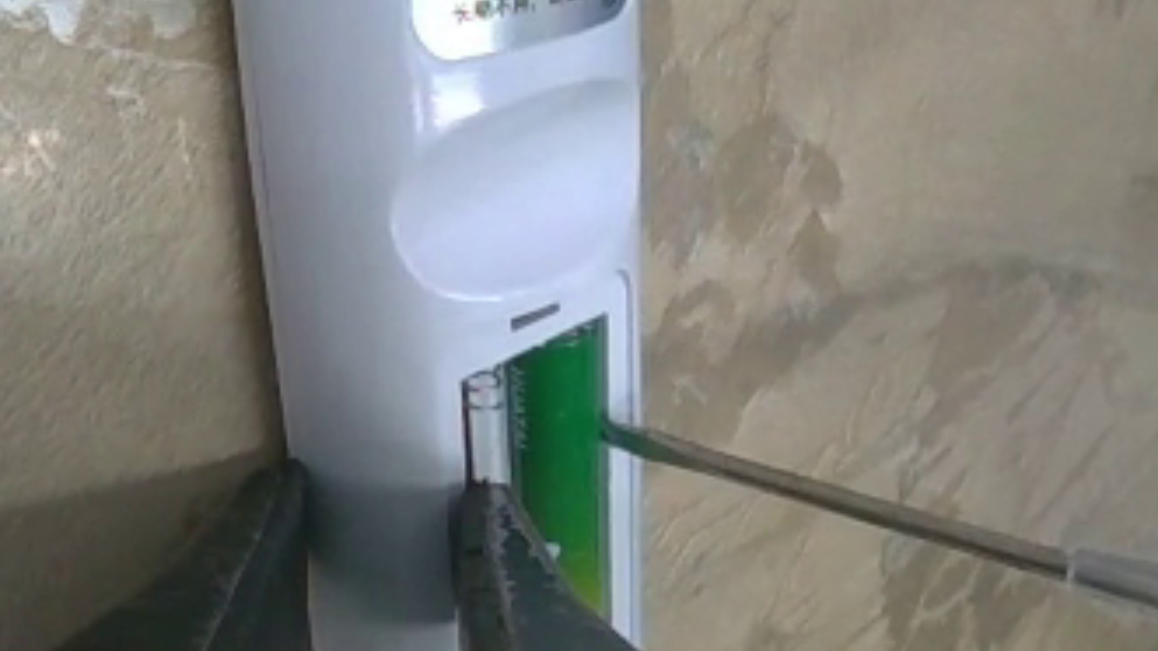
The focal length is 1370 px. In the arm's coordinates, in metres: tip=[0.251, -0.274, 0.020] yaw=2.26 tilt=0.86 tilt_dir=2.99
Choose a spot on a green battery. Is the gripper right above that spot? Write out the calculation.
Green battery: pixel (568, 449)
Spot straight below the gripper: (381, 509)
Gap right in the picture ≈ 0.019 m
Gap up in the picture ≈ 0.005 m
Picture right, in the arm's axes = (cos(yaw), sin(yaw)) = (cos(2.26), sin(2.26)) = (-0.636, 0.772)
Picture up, in the arm's axes = (-sin(yaw), cos(yaw)) = (-0.772, -0.636)
Move = gap right · picture right + gap up · picture up = 0.019 · (-0.636, 0.772) + 0.005 · (-0.772, -0.636) = (-0.016, 0.011) m
Target = tip + move = (0.251, -0.274) + (-0.016, 0.011) = (0.235, -0.263) m
Length of the move = √((-0.016)² + 0.011²) = 0.019 m
Lined up (within 0.02 m)? 0.019 < 0.02, so yes
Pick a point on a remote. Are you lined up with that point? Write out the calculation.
Remote: pixel (418, 64)
Spot straight below the gripper: (381, 509)
Gap right in the picture ≈ -0.004 m
Gap up in the picture ≈ 0.050 m
Picture right, in the arm's axes = (cos(yaw), sin(yaw)) = (cos(2.26), sin(2.26)) = (-0.636, 0.772)
Picture up, in the arm's axes = (-sin(yaw), cos(yaw)) = (-0.772, -0.636)
Move = gap right · picture right + gap up · picture up = -0.004 · (-0.636, 0.772) + 0.050 · (-0.772, -0.636) = (-0.036, -0.035) m
Target = tip + move = (0.251, -0.274) + (-0.036, -0.035) = (0.215, -0.309) m
Length of the move = √((-0.036)² + (-0.035)²) = 0.050 m
Lined up (within 0.02 m)? 0.050 ≥ 0.02, so no
